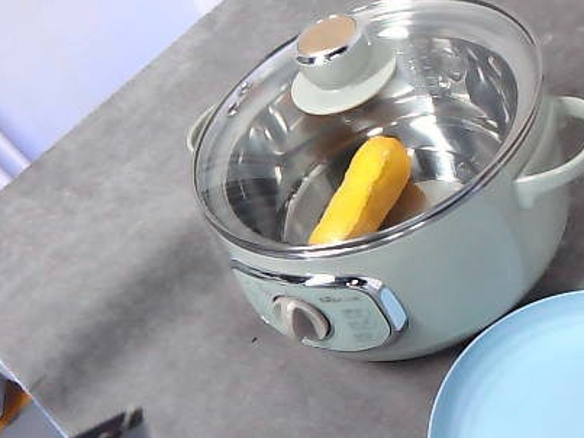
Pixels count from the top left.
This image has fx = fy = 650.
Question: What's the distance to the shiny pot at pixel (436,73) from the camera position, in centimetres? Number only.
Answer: 47.1

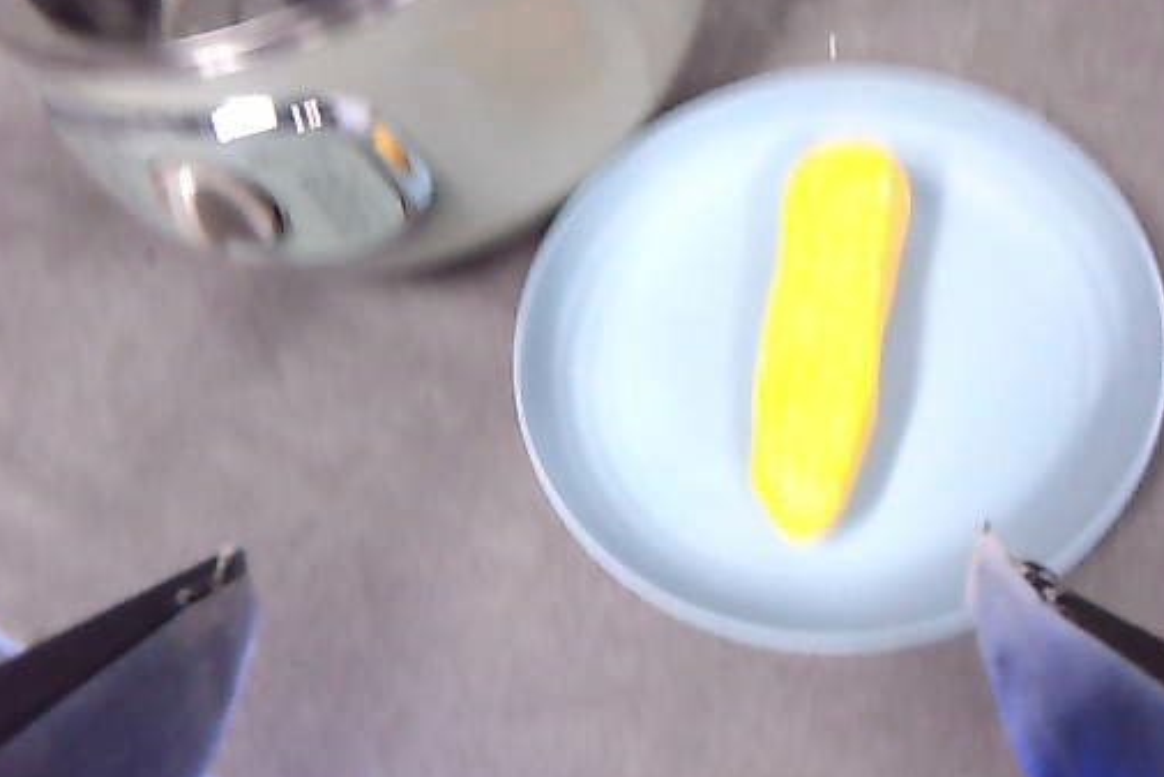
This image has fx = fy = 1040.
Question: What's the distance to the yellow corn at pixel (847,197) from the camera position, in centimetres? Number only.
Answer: 32.6

